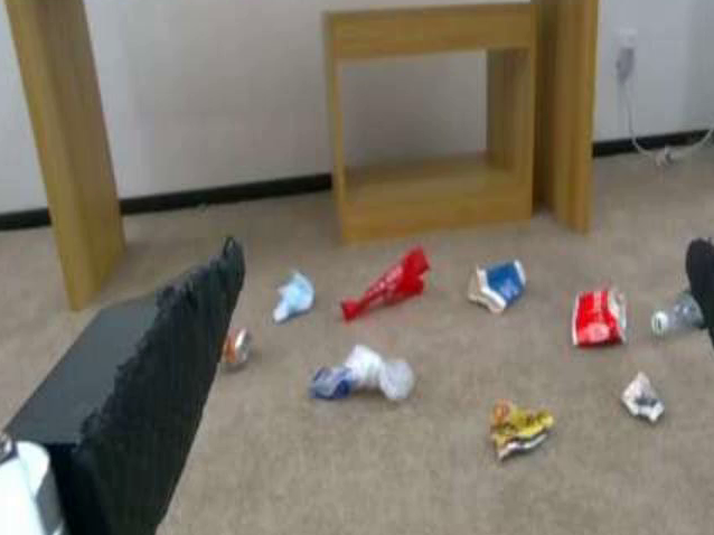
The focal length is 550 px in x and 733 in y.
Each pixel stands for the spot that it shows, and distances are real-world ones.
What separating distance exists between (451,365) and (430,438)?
17.7cm

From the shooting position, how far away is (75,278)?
1366mm

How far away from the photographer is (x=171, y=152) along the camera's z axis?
75.80 inches

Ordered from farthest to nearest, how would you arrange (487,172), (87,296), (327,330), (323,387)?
(487,172) → (87,296) → (327,330) → (323,387)

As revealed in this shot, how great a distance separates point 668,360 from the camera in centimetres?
93.7

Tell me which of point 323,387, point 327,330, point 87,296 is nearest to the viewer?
point 323,387

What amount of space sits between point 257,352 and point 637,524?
2.429 ft

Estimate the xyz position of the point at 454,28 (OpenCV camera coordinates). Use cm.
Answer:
(27.1, -49.2, 144.3)

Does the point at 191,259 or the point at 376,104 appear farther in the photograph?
the point at 376,104

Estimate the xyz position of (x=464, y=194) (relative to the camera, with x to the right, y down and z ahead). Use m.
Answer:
(0.324, -0.165, 1.568)

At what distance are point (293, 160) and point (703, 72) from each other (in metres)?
1.67

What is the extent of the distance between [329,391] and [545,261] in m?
0.68

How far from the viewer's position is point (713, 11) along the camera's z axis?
196.0cm

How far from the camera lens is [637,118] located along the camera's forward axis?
80.75 inches

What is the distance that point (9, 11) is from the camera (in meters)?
1.18

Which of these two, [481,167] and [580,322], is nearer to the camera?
[580,322]

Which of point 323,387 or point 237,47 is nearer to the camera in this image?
point 323,387

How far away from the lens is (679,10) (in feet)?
6.40

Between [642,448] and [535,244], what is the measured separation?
71.4cm

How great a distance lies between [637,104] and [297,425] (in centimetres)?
180.1

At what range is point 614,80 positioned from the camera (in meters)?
2.01

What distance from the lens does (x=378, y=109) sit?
1945 millimetres

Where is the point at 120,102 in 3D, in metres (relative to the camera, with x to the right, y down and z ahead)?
(-0.772, -0.411, 1.875)
